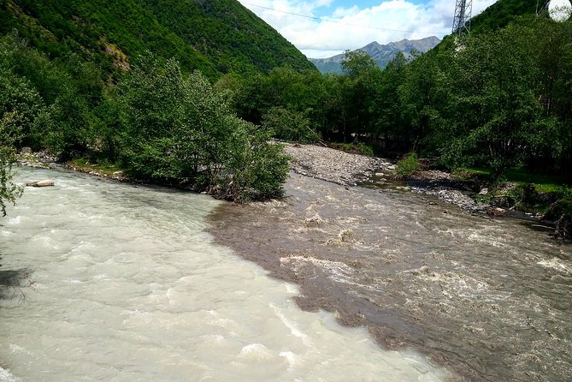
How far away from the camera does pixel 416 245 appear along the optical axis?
63.0 ft

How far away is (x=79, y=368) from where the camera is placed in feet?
27.9

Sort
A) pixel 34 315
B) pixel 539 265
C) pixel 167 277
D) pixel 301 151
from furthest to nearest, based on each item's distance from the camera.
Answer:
1. pixel 301 151
2. pixel 539 265
3. pixel 167 277
4. pixel 34 315

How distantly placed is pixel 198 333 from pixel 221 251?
6435 millimetres

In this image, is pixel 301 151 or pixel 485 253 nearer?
pixel 485 253

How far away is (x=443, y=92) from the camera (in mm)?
38844

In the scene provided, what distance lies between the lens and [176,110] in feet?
93.0

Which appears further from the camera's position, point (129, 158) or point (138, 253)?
point (129, 158)

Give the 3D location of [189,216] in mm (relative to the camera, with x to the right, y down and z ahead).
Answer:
(-5198, 1357, 21297)

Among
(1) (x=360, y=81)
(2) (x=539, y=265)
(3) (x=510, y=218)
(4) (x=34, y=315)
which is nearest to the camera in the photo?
(4) (x=34, y=315)

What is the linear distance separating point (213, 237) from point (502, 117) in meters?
25.3

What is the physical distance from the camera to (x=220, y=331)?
10516 millimetres

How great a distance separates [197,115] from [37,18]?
74.2 meters

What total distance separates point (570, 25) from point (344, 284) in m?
37.9

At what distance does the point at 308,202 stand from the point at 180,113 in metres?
10.8

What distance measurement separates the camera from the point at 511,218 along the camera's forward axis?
25328mm

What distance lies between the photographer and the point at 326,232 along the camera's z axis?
20172mm

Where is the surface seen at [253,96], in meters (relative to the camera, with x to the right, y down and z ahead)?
(-6.54, -19.02, 79.69)

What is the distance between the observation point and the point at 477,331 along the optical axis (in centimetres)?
1159

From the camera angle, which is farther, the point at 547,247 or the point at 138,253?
the point at 547,247

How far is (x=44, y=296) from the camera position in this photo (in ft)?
37.7

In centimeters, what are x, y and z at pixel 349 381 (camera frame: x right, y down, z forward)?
(142, 428, 891)

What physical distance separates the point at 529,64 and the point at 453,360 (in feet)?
104
